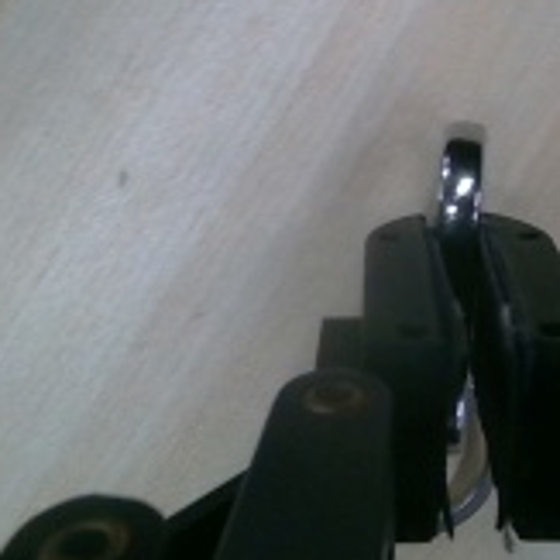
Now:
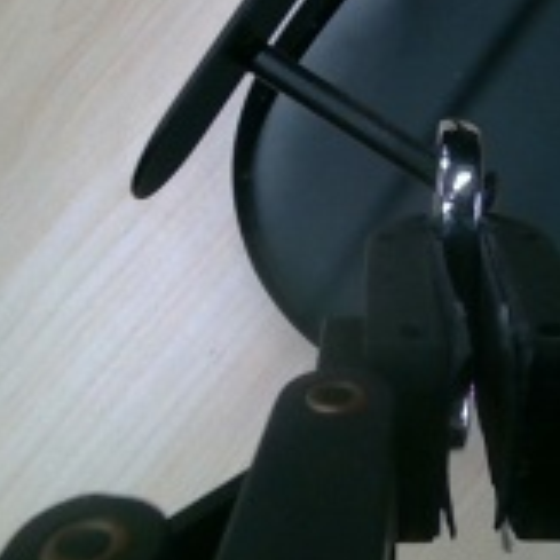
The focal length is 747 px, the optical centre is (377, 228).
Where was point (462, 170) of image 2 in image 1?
moved
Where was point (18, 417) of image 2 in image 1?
out of view
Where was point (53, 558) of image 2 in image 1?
on the gripper
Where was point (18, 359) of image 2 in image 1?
out of view
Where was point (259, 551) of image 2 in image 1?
on the gripper
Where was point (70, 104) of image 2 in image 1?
out of view
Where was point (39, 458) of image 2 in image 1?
out of view
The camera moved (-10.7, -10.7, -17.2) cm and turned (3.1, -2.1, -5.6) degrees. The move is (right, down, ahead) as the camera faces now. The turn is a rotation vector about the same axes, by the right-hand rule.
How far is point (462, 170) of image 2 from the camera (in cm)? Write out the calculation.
In image 1: it moved, so can't triangulate
Depth ≈ 10.5 cm
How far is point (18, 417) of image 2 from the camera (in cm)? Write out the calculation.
In image 1: out of view, so can't triangulate
Depth ≈ 28.0 cm
